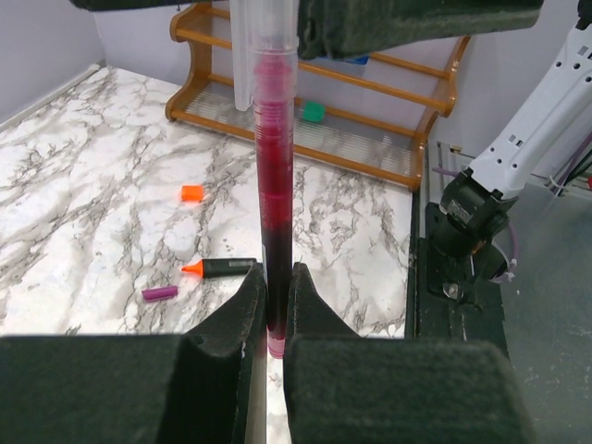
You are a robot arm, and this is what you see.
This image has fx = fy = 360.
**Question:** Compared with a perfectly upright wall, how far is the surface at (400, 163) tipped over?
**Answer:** About 89 deg

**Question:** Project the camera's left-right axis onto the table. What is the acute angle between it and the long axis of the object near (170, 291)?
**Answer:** About 18 deg

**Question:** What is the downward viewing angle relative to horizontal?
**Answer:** About 46 deg

